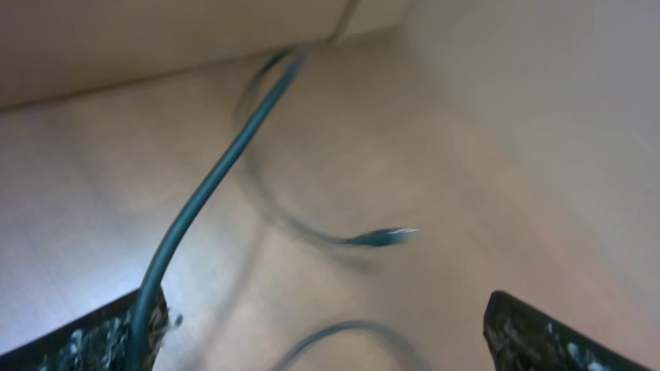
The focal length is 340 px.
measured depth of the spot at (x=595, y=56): 0.307 meters
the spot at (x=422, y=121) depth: 0.388 meters
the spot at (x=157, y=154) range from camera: 0.248 meters
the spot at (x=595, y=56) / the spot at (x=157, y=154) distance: 0.392 meters
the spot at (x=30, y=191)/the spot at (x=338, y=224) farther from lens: the spot at (x=338, y=224)
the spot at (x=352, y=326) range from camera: 0.245 meters
